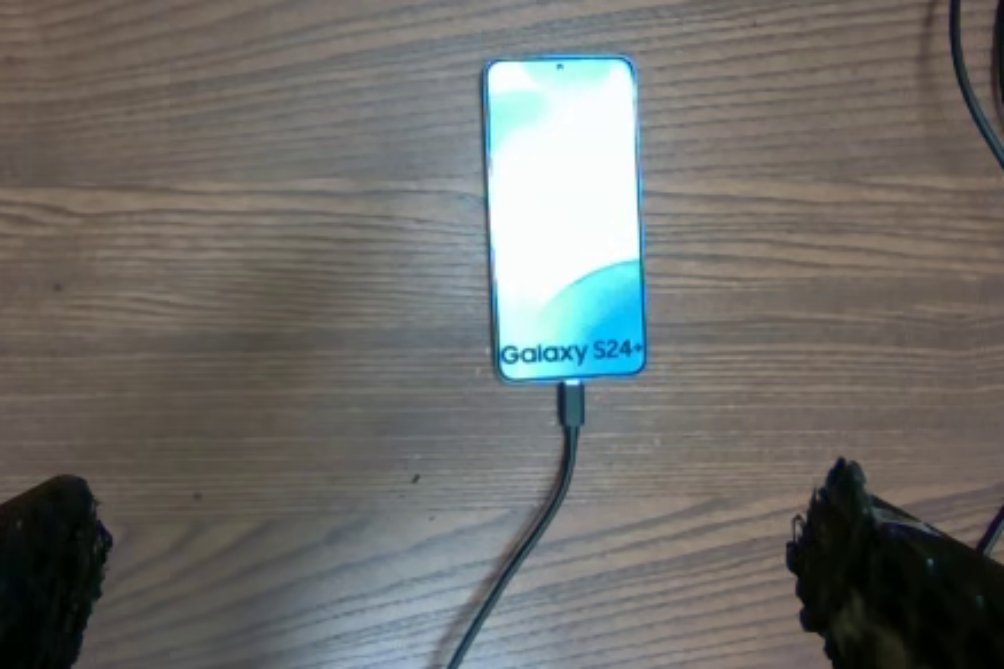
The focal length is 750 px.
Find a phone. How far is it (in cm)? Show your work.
Position in the image: (562, 143)
Edge pixels: (558, 58), (571, 379)
Size in pixels = √((571 − 558)² + (379 − 58)²) = 321 px
Physical size ≈ 15.6 cm
Depth = focal length × physical size ÷ size in pixels = 750 × 15.6 ÷ 321 = 36.4 cm
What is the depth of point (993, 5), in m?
0.393
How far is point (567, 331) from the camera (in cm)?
36.3
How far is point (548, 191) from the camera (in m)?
0.363
